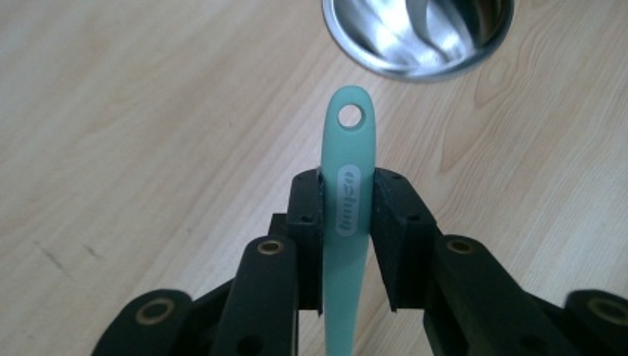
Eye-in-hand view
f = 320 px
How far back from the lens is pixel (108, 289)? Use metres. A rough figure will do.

0.22 metres

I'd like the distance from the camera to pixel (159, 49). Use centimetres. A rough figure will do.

26 centimetres

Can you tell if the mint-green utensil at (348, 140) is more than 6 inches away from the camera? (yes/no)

no

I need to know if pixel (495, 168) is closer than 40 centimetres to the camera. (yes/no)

yes

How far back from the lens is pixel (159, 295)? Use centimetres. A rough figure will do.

6 centimetres

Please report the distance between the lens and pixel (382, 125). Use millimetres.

232 millimetres

